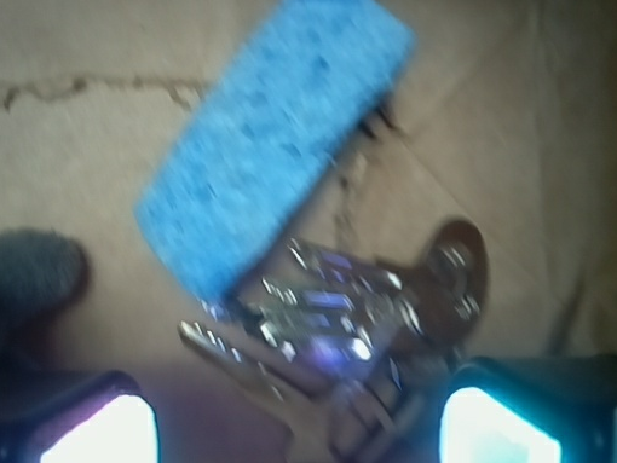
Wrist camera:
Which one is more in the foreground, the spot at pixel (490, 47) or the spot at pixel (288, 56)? the spot at pixel (288, 56)
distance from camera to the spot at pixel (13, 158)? 83mm
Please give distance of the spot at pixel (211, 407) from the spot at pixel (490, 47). 115mm
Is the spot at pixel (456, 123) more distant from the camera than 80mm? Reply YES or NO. YES
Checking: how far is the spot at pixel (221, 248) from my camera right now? 73mm
